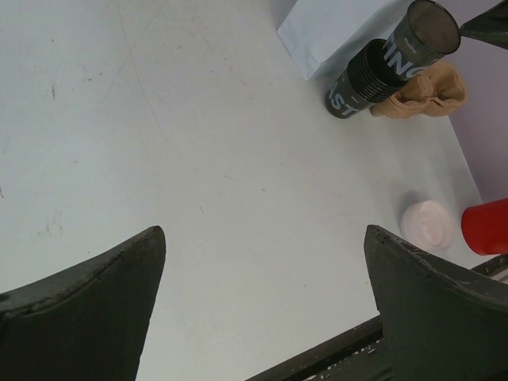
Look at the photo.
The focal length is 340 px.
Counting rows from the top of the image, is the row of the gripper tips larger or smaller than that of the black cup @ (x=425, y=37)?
Larger.
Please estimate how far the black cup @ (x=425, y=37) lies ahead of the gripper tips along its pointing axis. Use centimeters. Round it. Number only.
36
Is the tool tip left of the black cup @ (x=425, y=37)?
Yes.
